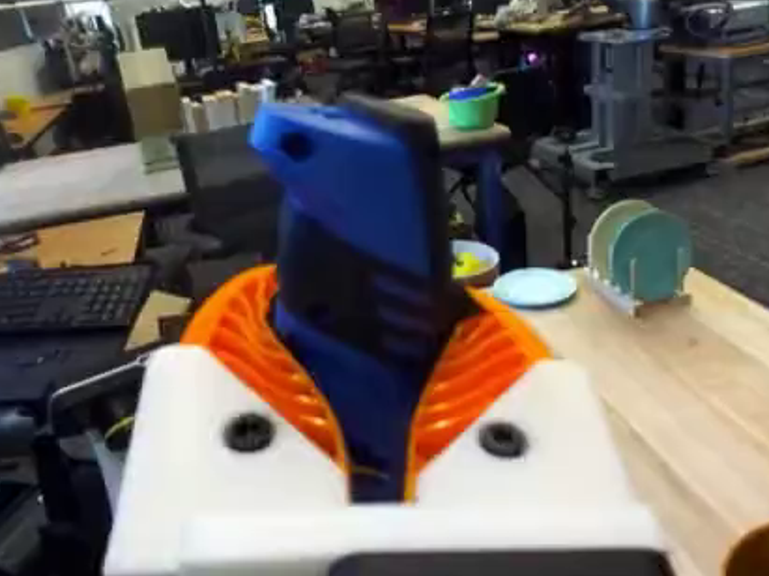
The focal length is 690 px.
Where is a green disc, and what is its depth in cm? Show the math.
Location: (652, 244)
Opposite edges: (650, 212), (650, 300)
Apparent size = 300 - 212 = 88 px
Real size ≈ 11.3 cm
Depth = focal length · real size / apparent size = 690 · 11.3 / 88 = 88.6 cm
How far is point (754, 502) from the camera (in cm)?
56.0
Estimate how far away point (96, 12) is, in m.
5.186
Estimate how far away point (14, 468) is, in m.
0.396
